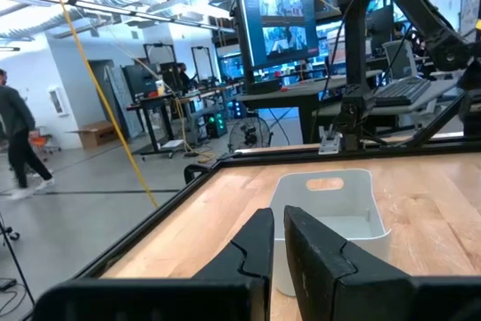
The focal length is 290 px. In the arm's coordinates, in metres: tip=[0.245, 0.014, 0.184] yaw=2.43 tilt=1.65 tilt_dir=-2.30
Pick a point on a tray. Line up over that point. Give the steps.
Tray: pixel (336, 209)
Where the gripper would land: below the image
Offset right in the image ≈ 0.106 m
Offset up in the image ≈ 0.324 m
Image right, in the arm's axes = (cos(yaw), sin(yaw)) = (cos(2.43), sin(2.43)) = (-0.757, 0.653)
Image up, in the arm's axes = (-sin(yaw), cos(yaw)) = (-0.653, -0.757)
Move = offset right × image right + offset up × image up = 0.106 × (-0.757, 0.653) + 0.324 × (-0.653, -0.757) = (-0.292, -0.176) m
Target = tip + move = (0.245, 0.014) + (-0.292, -0.176) = (-0.047, -0.162) m
Distance to move = √((-0.292)² + (-0.176)²) = 0.341 m
Lined up before the move (within 0.02 m)? 0.341 ≥ 0.02, so no
